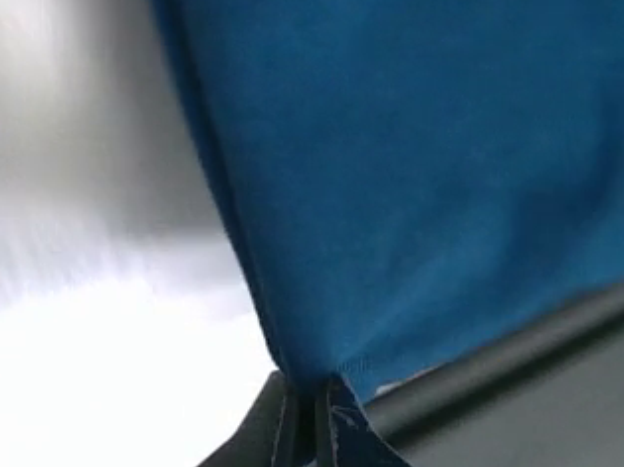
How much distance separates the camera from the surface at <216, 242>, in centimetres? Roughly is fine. 17 cm
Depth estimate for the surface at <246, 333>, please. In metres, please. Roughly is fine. 0.19 m
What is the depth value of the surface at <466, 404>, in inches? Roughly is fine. 11 in
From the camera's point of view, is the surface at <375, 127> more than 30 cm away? No
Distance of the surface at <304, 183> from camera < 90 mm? No
